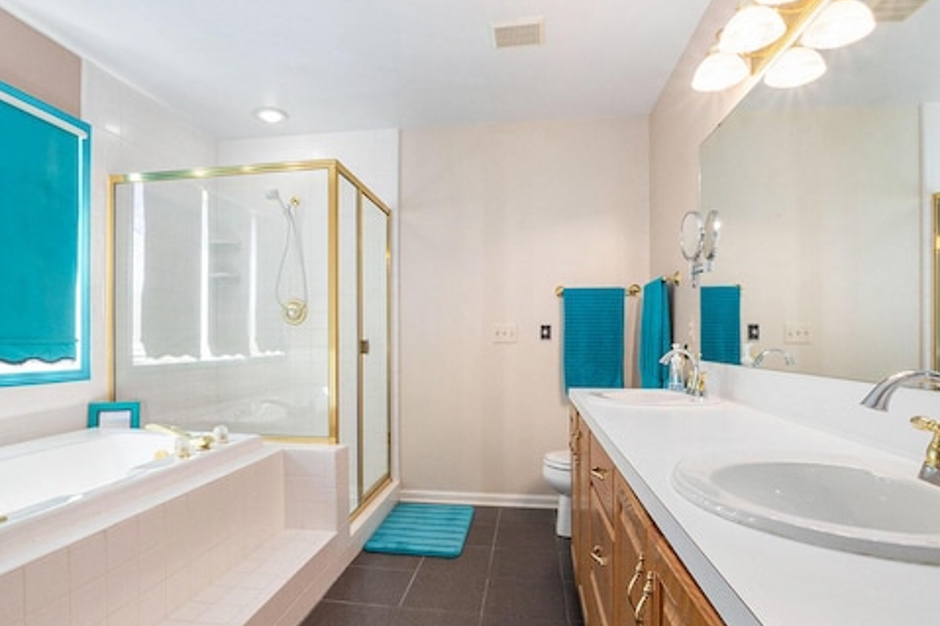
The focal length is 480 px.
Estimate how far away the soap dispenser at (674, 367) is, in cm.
194.4
